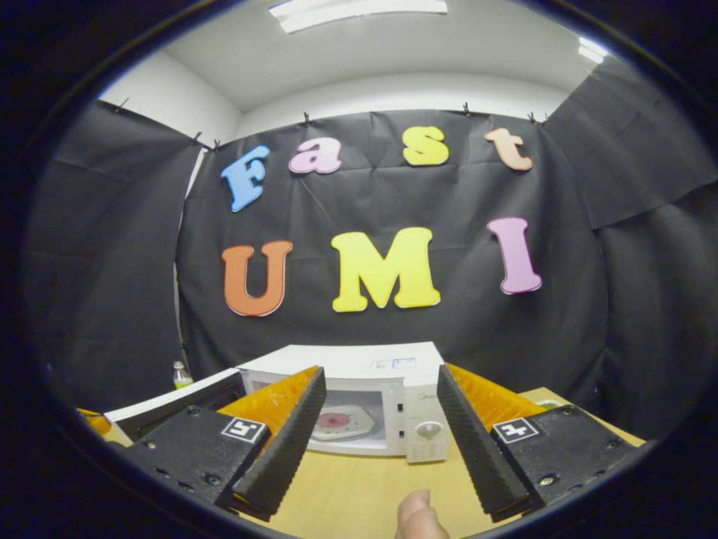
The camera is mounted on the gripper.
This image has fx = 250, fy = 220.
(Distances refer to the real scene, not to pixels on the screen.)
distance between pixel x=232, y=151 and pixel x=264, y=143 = 8.6 inches
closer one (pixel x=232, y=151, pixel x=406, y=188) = pixel x=406, y=188
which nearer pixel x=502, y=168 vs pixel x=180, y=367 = pixel x=180, y=367
